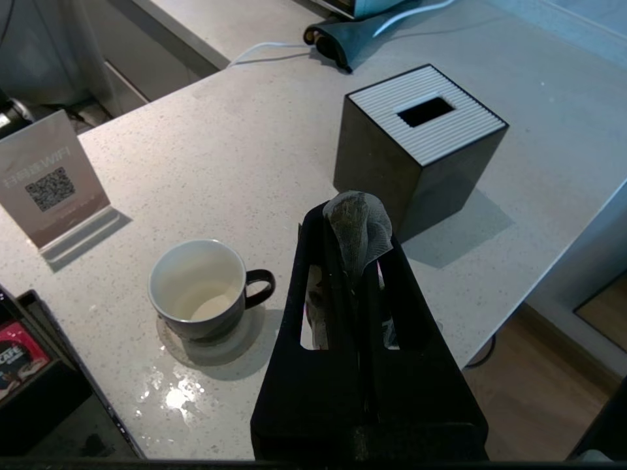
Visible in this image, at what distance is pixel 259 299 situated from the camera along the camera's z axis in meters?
0.456

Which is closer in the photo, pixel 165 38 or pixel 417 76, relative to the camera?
pixel 417 76

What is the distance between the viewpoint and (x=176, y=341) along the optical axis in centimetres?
45.7

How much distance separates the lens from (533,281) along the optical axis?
0.538 meters

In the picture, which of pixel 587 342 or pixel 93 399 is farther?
pixel 587 342

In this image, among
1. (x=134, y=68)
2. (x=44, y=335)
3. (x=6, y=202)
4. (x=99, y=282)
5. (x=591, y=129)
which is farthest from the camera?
(x=134, y=68)

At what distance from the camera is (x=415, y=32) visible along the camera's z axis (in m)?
0.861

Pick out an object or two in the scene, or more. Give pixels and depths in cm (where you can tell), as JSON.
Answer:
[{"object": "standing card", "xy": [37, 180], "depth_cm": 44.6}, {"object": "crumpled tea bag", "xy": [358, 226]}, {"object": "little pale water", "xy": [209, 304]}, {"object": "counter", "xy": [257, 150], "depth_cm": 62.8}]

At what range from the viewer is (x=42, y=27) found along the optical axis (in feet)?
4.724

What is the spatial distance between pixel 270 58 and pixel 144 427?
2.051 feet

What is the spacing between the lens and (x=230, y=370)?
1.457ft

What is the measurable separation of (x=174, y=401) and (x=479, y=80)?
0.726m

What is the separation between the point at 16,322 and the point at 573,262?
1202 mm

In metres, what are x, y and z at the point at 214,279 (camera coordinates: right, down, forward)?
(-0.105, 0.047, 0.445)

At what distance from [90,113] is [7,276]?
1.462m

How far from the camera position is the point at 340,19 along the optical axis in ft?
2.645

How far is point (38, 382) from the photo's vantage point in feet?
1.198

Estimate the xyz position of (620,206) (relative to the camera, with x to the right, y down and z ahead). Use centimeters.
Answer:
(68.0, -6.3, 94.4)
